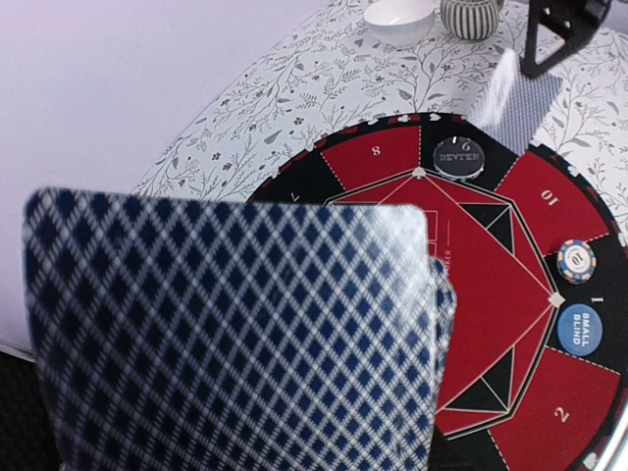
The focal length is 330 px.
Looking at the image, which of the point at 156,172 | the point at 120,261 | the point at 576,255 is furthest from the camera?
the point at 156,172

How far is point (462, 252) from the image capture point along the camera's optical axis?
0.304 meters

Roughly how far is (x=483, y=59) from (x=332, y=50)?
0.272m

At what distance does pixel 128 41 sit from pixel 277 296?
580mm

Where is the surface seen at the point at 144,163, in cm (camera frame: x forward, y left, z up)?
(55.9, 30.9, 12.6)

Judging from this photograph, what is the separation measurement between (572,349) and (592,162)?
0.727ft

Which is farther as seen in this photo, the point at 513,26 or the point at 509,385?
the point at 513,26

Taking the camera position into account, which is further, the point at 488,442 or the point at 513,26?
the point at 513,26

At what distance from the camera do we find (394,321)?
51 millimetres

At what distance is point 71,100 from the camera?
1.333 feet

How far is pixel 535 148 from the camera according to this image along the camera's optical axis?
32.4 centimetres

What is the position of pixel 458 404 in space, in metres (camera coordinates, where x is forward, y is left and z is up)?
(0.239, -0.125, -0.147)

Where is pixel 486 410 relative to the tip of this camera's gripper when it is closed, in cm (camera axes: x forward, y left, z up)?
(13.4, -14.7, -9.9)

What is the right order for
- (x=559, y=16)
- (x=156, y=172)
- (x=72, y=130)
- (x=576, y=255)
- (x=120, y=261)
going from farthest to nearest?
(x=156, y=172)
(x=72, y=130)
(x=576, y=255)
(x=559, y=16)
(x=120, y=261)

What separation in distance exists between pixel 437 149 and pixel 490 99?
0.115 m

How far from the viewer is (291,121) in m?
0.487

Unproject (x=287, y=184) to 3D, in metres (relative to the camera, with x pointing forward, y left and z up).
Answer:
(0.423, 0.030, 0.059)

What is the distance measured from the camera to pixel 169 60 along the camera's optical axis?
0.501m

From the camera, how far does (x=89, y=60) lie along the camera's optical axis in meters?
0.399

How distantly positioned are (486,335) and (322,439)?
0.267 m

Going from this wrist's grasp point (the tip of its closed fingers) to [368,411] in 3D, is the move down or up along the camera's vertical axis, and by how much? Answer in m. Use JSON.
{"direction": "up", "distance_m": 0.022}

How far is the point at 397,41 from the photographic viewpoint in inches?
18.24

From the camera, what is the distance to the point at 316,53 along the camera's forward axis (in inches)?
22.41

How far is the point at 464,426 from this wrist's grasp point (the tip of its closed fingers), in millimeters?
217

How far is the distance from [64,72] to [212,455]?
0.567 metres

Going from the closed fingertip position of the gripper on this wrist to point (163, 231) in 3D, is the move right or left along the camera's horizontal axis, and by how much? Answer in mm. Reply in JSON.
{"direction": "left", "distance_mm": 21}

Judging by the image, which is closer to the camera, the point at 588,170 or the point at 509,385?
the point at 509,385
